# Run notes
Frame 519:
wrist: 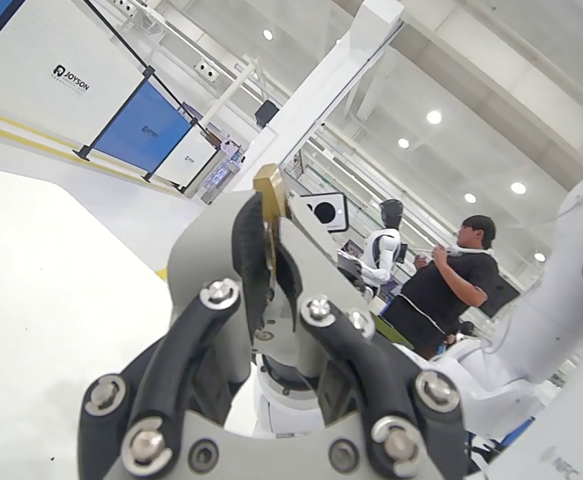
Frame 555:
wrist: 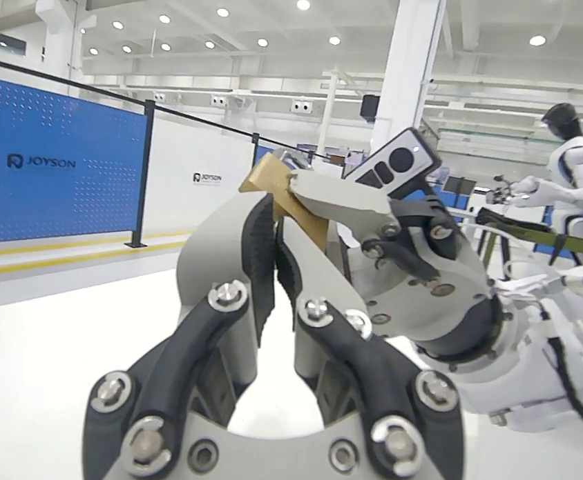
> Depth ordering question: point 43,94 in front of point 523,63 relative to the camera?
yes
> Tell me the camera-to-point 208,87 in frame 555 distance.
621 centimeters
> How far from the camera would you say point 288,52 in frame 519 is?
562 centimeters
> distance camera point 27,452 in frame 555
26 centimeters
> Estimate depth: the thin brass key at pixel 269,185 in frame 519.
14 centimeters
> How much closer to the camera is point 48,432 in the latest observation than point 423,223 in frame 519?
584 centimeters
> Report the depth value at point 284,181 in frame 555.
14 centimeters
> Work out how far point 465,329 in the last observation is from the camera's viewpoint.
20 centimeters
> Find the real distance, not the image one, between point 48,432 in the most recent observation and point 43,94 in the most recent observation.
221 centimeters
